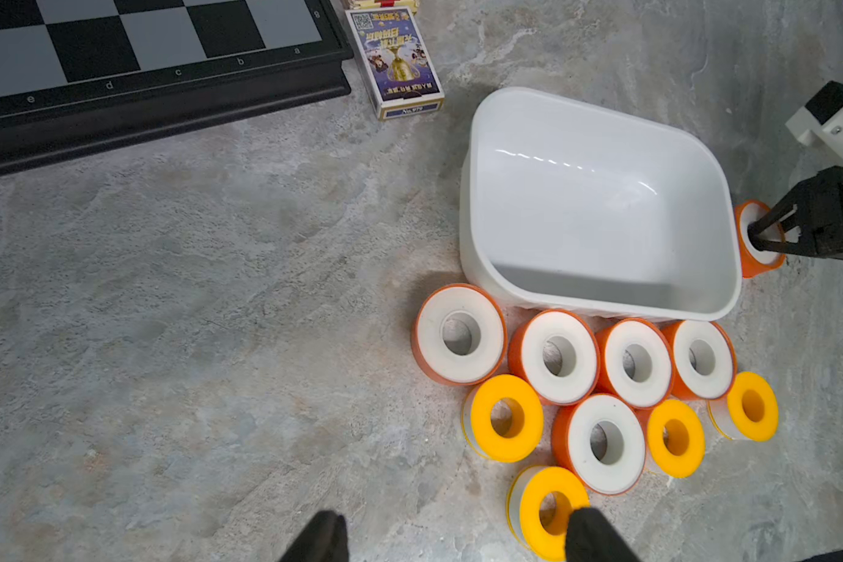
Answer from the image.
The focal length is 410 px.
Relative to the orange-sided roll located at (699, 343), is the gripper positioned on the left or the right in this image?
a: right b: left
Answer: b: left
As the frame is displayed, does the orange-sided roll located at (699, 343) sit down or up from the white tub located at (597, 213)?
a: down b: up
Answer: a: down
What lateral direction should the gripper take to retreat from the white tub located at (597, 213)?
a: left b: right
Answer: a: left
